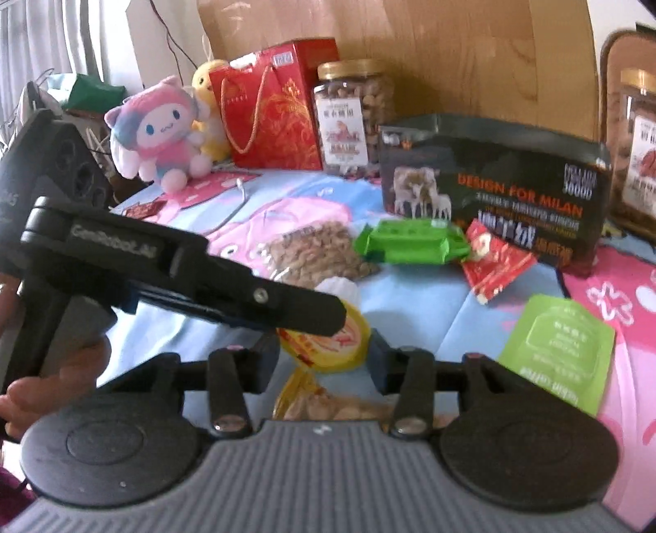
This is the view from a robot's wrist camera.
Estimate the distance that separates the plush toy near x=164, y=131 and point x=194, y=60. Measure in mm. 381 mm
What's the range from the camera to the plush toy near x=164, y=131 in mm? 426 mm
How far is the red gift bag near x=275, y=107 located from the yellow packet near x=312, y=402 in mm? 400 mm
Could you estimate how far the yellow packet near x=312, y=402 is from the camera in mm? 127 mm
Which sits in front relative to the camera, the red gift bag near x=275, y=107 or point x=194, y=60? The red gift bag near x=275, y=107
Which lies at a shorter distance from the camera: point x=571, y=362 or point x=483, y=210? Point x=571, y=362
